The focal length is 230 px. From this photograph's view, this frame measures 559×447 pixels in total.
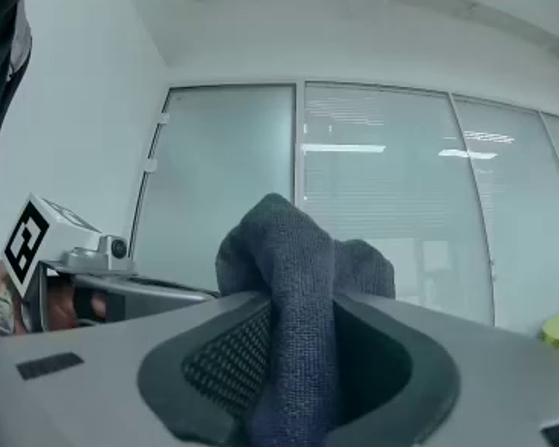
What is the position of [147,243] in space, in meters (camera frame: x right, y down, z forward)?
(-0.736, 0.131, 1.234)

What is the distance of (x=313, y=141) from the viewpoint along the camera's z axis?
1.25 metres

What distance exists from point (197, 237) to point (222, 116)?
0.74m

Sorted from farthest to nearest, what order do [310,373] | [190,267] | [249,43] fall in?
[249,43] > [190,267] > [310,373]

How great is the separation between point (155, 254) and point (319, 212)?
0.92 metres

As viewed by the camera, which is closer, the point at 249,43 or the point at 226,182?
the point at 226,182

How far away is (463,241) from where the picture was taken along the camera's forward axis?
107.9 centimetres

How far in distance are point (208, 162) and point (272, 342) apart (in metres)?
1.30

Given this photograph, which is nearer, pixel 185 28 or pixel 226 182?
pixel 226 182

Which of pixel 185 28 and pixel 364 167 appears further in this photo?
pixel 185 28

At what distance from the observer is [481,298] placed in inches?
40.15

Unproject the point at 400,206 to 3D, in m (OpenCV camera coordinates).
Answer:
(0.651, -0.073, 1.147)

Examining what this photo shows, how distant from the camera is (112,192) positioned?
1084 mm

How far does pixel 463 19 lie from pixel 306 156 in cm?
236.2

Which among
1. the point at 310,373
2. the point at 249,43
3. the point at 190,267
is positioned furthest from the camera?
the point at 249,43

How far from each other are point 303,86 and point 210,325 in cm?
153.6

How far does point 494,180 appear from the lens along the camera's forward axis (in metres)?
1.11

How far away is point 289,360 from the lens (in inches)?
3.90

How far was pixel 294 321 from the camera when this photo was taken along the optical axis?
100mm

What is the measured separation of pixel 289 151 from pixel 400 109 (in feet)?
2.62

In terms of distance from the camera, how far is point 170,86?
137.5 cm

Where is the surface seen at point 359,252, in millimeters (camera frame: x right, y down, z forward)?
(40, 16, 114)

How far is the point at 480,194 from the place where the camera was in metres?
1.10
